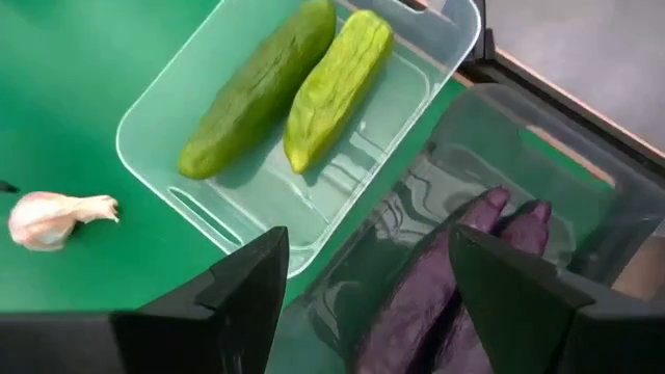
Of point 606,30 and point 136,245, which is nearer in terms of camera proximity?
point 136,245

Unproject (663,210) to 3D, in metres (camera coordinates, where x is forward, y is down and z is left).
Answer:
(0.178, 0.014, -0.177)

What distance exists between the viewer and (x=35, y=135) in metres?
0.292

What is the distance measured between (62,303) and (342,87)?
274mm

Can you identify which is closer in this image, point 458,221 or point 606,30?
point 458,221

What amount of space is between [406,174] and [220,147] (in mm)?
137

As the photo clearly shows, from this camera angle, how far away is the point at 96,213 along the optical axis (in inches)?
10.24

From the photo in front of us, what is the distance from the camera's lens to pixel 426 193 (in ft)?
0.830

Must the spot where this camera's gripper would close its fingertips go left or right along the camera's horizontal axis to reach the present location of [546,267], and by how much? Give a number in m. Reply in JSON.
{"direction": "right", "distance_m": 0.036}

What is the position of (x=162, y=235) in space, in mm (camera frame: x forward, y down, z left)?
(267, 40, 134)

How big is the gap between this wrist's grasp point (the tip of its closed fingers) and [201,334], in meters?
0.063

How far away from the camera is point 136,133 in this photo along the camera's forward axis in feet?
0.666

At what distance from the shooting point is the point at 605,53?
102.3 centimetres

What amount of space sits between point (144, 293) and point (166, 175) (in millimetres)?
100

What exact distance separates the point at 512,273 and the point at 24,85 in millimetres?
406

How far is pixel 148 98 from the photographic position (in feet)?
0.651

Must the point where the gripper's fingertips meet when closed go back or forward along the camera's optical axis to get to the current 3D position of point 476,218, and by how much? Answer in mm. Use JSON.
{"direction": "forward", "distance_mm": 109}

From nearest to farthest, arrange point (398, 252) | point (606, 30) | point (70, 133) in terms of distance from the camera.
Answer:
1. point (398, 252)
2. point (70, 133)
3. point (606, 30)

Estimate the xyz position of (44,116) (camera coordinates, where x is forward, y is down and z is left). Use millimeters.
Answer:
(295, -60, 254)

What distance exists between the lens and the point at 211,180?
0.891 ft

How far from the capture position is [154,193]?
0.901 ft

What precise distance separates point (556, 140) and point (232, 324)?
0.189 metres

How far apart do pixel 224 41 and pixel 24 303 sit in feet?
0.860

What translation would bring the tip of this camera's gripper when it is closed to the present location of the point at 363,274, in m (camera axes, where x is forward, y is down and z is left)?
(0.140, 0.048, -0.013)

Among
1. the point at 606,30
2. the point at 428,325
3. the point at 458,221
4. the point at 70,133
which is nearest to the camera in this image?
the point at 428,325

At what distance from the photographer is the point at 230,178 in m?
0.271

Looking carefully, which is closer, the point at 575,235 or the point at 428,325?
the point at 428,325
